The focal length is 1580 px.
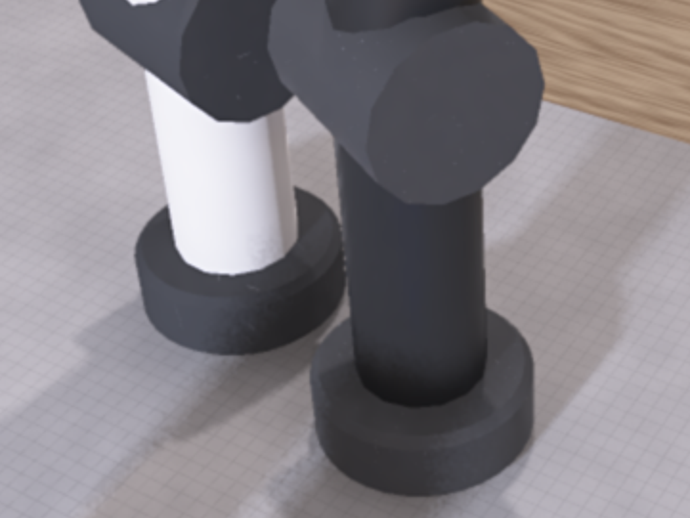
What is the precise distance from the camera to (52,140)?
0.874m

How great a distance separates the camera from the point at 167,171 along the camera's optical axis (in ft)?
2.299

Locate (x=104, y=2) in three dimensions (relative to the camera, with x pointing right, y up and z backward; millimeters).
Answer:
(-99, 105, -655)

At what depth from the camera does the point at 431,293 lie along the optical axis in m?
0.604

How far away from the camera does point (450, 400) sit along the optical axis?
0.643m

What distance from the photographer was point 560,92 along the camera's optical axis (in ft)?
6.479

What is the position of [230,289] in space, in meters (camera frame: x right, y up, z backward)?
(-0.051, -0.014, -0.709)

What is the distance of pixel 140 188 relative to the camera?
83.4 centimetres

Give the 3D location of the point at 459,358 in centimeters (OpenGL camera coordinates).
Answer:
(4.6, -4.0, -63.2)

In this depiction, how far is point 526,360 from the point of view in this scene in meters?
0.660

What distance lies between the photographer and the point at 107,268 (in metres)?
0.784

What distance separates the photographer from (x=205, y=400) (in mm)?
706
